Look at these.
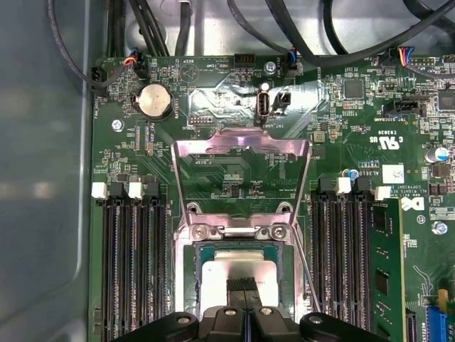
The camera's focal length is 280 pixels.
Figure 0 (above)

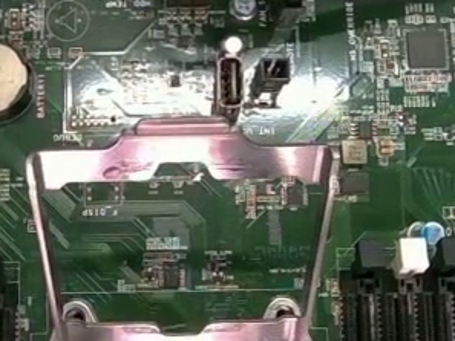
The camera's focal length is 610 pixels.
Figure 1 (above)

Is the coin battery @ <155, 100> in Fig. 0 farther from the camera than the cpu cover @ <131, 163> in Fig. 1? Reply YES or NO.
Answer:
YES
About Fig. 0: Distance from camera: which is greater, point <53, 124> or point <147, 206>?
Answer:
Point <147, 206>
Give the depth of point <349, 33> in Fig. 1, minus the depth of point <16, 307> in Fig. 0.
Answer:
6.7 centimeters
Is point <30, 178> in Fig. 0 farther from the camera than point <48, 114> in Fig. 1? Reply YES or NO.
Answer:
NO
